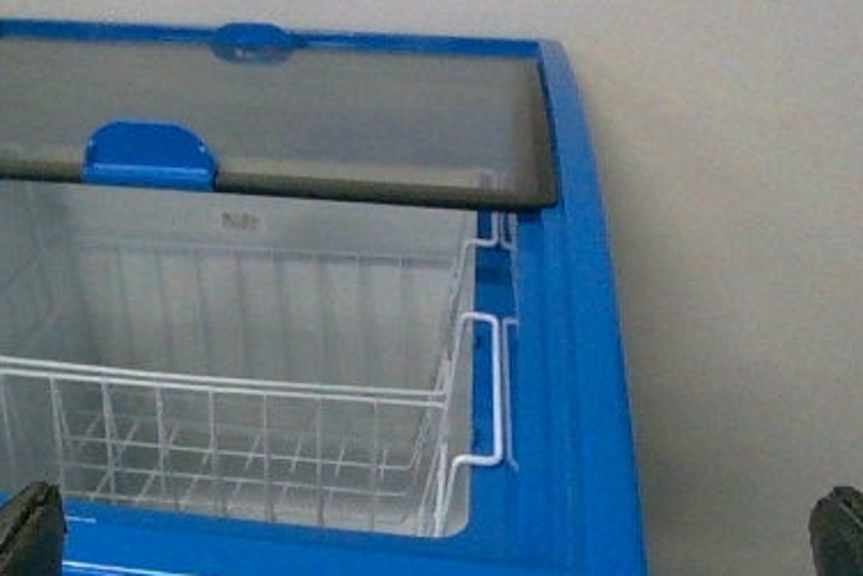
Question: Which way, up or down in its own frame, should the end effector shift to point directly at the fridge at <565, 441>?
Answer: Down

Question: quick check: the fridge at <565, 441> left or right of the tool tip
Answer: Right

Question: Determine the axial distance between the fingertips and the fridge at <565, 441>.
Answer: Approximately 22.9 centimeters

